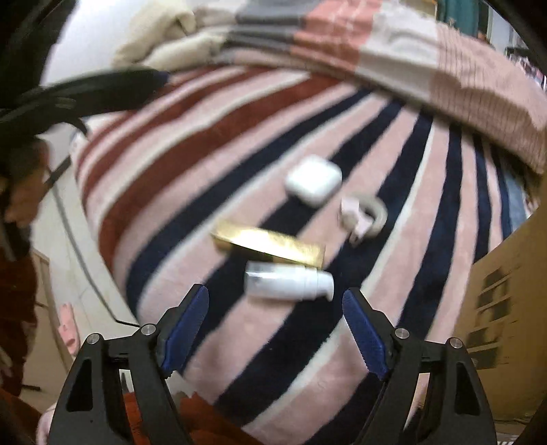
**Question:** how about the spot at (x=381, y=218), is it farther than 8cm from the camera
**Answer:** yes

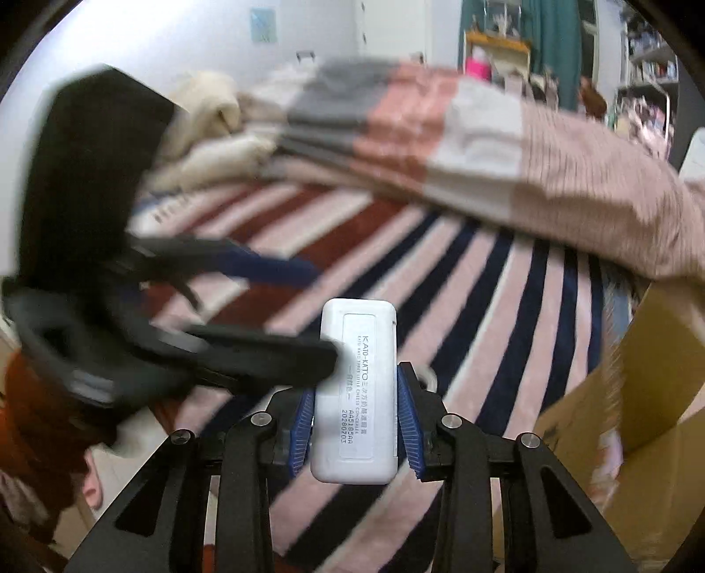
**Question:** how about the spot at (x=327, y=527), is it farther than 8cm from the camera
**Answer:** yes

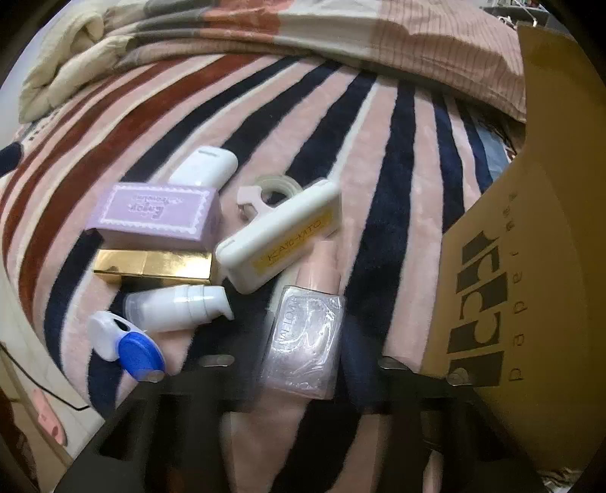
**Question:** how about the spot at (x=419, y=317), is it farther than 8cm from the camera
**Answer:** yes

